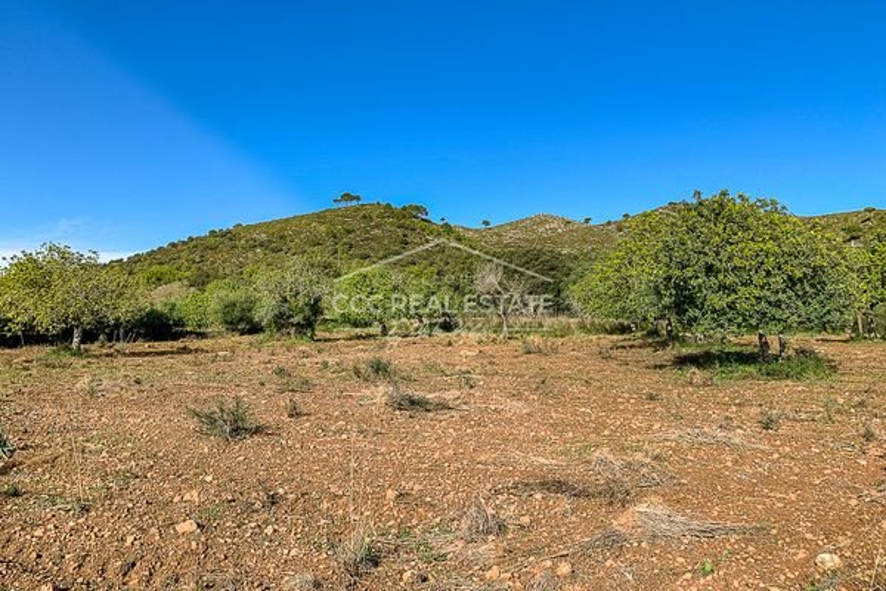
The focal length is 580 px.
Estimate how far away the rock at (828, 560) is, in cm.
466.4
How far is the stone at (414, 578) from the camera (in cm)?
479.3
